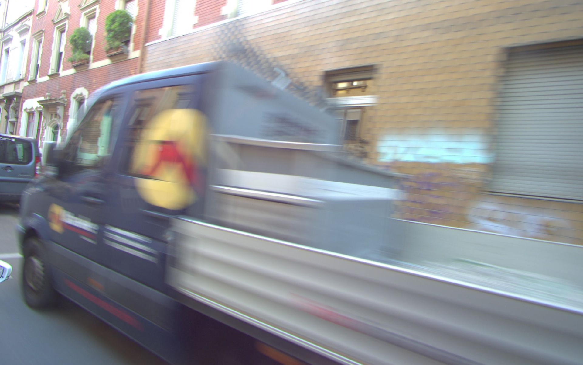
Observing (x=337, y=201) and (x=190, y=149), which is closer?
(x=337, y=201)

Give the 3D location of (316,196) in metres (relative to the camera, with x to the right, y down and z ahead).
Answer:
(0.11, 0.02, 1.39)

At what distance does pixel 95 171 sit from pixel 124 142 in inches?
16.1

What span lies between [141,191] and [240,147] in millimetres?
843

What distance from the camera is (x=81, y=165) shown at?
9.15 feet

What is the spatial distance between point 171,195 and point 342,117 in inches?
79.4

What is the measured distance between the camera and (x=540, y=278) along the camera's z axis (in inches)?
97.4

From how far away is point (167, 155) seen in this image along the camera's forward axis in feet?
6.57

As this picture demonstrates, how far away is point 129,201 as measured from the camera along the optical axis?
2099 mm

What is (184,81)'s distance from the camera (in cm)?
202

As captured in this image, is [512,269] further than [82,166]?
No

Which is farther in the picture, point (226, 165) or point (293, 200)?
point (226, 165)

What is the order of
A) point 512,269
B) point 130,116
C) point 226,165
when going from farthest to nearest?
point 512,269, point 130,116, point 226,165

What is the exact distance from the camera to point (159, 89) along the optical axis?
2139 millimetres

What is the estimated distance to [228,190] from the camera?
1622 mm

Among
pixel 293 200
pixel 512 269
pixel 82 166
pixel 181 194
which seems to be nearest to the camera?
pixel 293 200

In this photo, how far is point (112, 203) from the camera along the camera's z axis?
2227 mm

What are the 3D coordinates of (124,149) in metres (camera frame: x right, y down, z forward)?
(-1.32, -0.31, 2.36)

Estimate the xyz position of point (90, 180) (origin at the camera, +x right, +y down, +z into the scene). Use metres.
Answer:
(-1.66, -0.08, 2.45)

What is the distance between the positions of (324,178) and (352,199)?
0.47 m

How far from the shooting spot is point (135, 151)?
2.32 meters

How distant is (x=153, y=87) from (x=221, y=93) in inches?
28.1

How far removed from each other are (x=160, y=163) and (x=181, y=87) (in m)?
0.51
